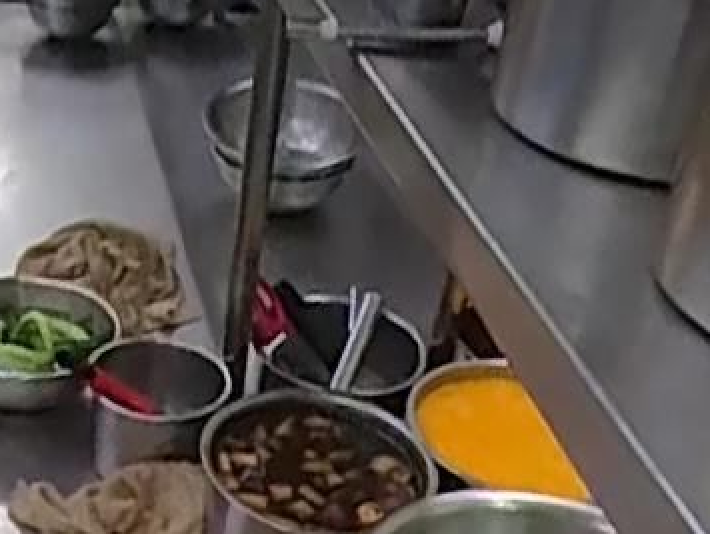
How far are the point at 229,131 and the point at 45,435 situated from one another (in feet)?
1.705

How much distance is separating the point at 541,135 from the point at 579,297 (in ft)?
0.261

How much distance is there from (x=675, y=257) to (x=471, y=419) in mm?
629

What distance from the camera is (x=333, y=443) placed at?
101.4 cm

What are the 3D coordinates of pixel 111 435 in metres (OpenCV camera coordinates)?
(-0.202, 0.139, 1.031)

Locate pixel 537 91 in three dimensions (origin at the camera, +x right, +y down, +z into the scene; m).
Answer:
(0.082, -0.080, 0.600)

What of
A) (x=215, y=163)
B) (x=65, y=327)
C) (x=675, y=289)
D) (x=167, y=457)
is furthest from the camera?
(x=215, y=163)

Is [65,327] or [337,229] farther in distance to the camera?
[337,229]

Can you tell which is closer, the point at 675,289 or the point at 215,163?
the point at 675,289

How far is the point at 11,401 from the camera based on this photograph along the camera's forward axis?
1.109 meters

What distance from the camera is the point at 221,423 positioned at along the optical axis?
3.271ft

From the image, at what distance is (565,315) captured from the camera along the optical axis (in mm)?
575

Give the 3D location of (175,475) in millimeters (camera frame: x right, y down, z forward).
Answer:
(-146, 169, 1010)

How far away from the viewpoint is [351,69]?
703mm

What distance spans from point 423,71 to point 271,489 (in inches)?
14.81

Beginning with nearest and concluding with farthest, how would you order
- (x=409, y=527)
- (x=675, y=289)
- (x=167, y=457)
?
(x=675, y=289) < (x=409, y=527) < (x=167, y=457)

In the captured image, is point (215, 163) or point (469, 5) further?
point (215, 163)

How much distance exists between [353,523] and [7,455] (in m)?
0.383

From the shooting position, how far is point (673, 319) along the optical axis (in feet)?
1.586

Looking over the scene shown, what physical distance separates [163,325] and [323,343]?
245mm

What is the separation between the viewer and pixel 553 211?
23.70 inches

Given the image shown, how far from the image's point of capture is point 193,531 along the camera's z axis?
3.157 feet

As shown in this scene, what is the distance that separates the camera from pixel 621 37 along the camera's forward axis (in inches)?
22.35
